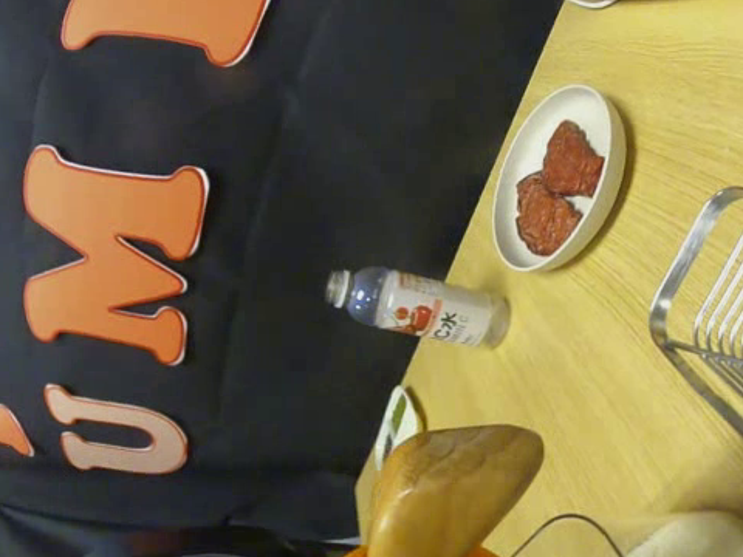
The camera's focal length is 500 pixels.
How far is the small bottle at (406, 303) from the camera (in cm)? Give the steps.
Physical size ≈ 19.3 cm
Opposite edges: (327, 284), (507, 328)
Apparent size = √((507 - 327)² + (328 - 284)²) = 185 px
Depth = focal length × physical size / apparent size = 500 × 19.3 / 185 = 52.2 cm
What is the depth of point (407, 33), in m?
0.561
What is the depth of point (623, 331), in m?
0.348
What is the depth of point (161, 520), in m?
0.942
